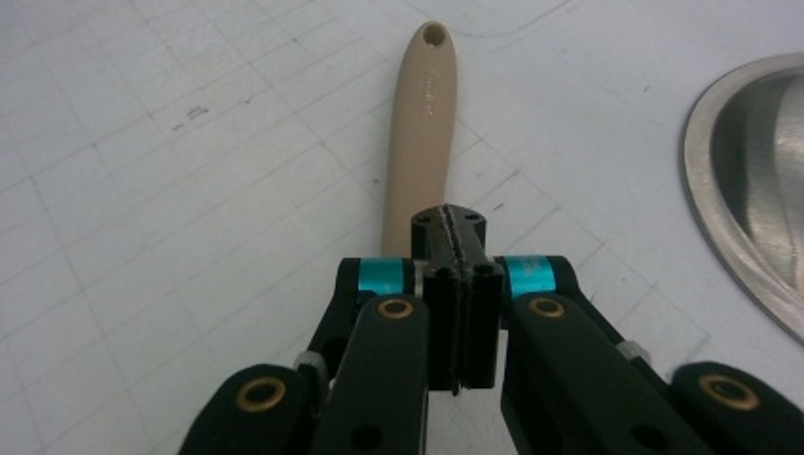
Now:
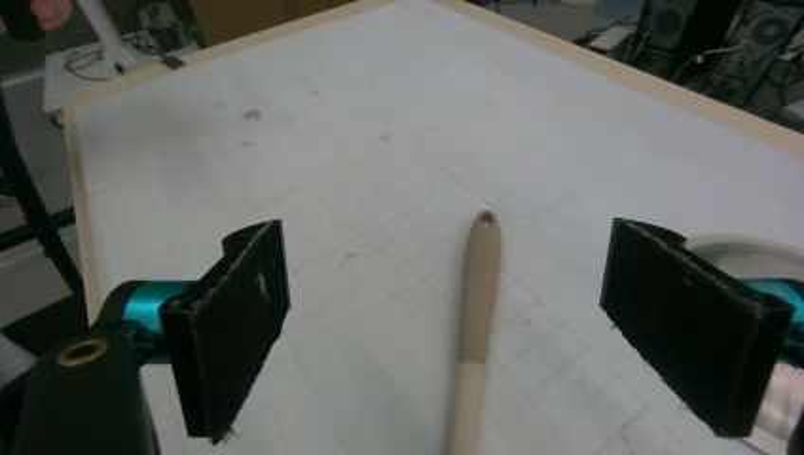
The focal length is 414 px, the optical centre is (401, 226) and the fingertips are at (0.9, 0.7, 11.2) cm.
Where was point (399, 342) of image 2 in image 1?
[274, 254]
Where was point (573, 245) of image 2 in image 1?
[573, 78]
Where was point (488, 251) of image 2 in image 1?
[433, 85]
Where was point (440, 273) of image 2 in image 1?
[351, 133]
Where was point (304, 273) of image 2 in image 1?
[110, 146]
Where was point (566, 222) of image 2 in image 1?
[560, 43]
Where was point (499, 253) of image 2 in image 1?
[454, 94]
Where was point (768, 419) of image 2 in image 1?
out of view
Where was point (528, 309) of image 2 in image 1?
[500, 186]
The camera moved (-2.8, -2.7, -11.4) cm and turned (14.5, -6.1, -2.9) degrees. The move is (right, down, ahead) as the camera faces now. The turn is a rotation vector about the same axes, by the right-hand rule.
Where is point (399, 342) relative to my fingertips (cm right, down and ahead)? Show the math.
Same point in image 1: (274, 254)
Lens distortion: small
Corrected for the turn = (274, 254) rotated by (-14.5, 6.1, 2.9) degrees = (312, 356)
Shift in x = 312 - 399 = -87 px
Pixels from centre = 312 - 401 = -89 px
Depth = (focal length * move right - pixels from centre * move ahead) / shift = (414 * (-2.8) - (-89) * (-11.4)) / (-87) = (-1159.2 - 1014.6) / (-87) = -2173.8 / (-87) = 25.0 cm
Right of the camera = (x - centre x) * depth / focal length = (399 - 401) * 25.0 / 414 = -0.1 cm
Down from the camera = (y - centre y) * depth / focal length = (342 - 226) * 25.0 / 414 = 7.0 cm
From the fingertips = (right, down, depth) - fingertips = (-0.1, 7.0, 25.0) - (0.9, 0.7, 11.2) = (-1.0, 6.3, 13.8) cm
Between the fingers? no
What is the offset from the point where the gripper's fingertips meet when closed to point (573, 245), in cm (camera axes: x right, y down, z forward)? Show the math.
Same point in image 1: (573, 78)
Lens distortion: small
Corrected for the turn = (573, 78) rotated by (-14.5, 6.1, 2.9) degrees = (621, 194)
Shift in y = 194 - 245 = -51 px
Pixels from centre = 194 - 226 = -32 px
Depth = (focal length * move down - pixels from centre * move ahead) / shift = (414 * (-2.7) - (-32) * (-11.4)) / (-51) = (-1117.8 - 364.8) / (-51) = -1482.6 / (-51) = 29.1 cm
Right of the camera = (x - centre x) * depth / focal length = (573 - 401) * 29.1 / 414 = 12.1 cm
Down from the camera = (y - centre y) * depth / focal length = (245 - 226) * 29.1 / 414 = 1.3 cm
From the fingertips = (right, down, depth) - fingertips = (12.1, 1.3, 29.1) - (0.9, 0.7, 11.2) = (11.2, 0.6, 17.9) cm
Between the fingers? no
